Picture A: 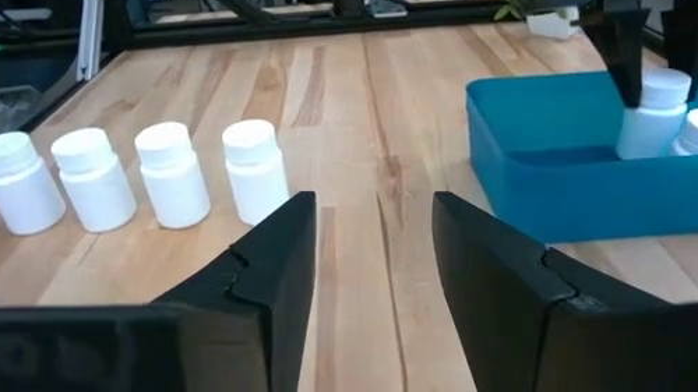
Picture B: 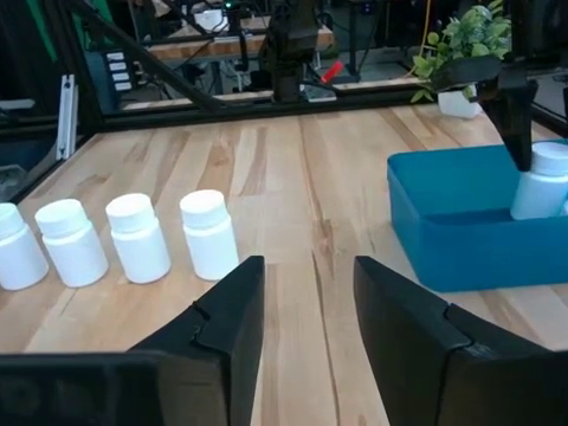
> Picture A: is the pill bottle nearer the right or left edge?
Left
